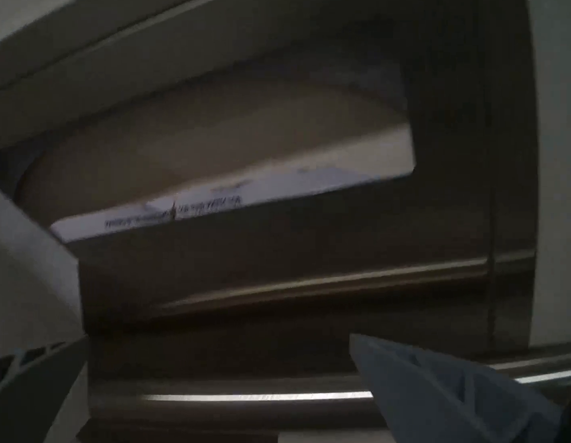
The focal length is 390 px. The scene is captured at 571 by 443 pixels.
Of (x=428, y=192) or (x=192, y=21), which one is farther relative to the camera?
(x=428, y=192)

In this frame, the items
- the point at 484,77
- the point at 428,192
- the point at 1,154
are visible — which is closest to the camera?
the point at 484,77

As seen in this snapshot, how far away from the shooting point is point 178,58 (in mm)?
192

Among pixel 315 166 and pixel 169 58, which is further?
pixel 315 166

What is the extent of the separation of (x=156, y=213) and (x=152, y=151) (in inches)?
1.61

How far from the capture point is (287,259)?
10.06 inches

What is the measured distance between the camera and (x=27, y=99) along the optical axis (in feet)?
0.685

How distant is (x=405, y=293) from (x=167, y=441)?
281 mm

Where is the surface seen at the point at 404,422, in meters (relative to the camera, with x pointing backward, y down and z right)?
(-0.090, 0.046, 0.029)

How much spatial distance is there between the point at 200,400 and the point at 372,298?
0.130m

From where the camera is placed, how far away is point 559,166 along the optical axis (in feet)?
0.666

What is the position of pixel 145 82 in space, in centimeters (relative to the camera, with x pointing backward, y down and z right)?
(-20.0, -7.5, -7.3)

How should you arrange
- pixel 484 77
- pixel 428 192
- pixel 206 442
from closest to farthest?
pixel 484 77 → pixel 428 192 → pixel 206 442

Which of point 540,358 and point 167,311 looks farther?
point 167,311

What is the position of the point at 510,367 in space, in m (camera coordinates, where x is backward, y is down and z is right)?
(-0.199, 0.074, 0.117)

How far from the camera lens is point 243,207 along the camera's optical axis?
0.235 meters

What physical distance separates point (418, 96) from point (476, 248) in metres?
0.095

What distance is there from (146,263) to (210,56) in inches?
5.93

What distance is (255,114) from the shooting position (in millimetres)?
229

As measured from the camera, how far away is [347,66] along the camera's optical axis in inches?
8.24

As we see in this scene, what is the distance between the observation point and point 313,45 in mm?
206

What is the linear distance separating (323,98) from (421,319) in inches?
6.28

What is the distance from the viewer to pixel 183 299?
0.932ft
